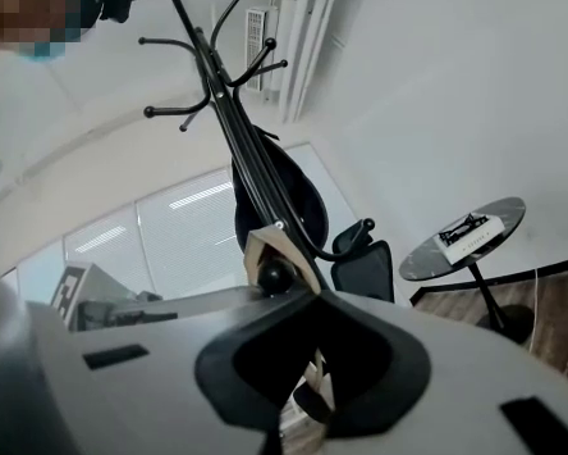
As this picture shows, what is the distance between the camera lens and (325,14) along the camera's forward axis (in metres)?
1.081

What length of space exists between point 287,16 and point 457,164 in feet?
6.264

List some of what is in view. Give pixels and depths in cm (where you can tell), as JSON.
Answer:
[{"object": "small white box", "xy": [465, 232], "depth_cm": 59.8}, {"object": "round counter", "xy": [505, 214]}]

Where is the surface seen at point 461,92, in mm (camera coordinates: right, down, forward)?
(1130, -841, 735)

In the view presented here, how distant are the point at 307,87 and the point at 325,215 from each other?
7.517 ft

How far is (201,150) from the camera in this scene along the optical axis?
2.062 metres

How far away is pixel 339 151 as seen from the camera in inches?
85.98

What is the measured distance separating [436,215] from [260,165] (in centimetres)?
174.5

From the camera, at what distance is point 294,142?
2.281 metres

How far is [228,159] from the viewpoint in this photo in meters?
2.062

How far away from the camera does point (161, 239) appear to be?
5.913 ft

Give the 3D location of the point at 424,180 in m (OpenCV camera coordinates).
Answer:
(1.186, -0.375, 1.343)

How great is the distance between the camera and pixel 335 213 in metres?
2.091

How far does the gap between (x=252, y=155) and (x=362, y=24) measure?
6.508ft

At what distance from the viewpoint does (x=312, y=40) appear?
1321 millimetres

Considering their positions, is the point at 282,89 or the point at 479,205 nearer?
the point at 479,205

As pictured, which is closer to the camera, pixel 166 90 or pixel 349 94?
pixel 349 94

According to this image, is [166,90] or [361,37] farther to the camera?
[166,90]
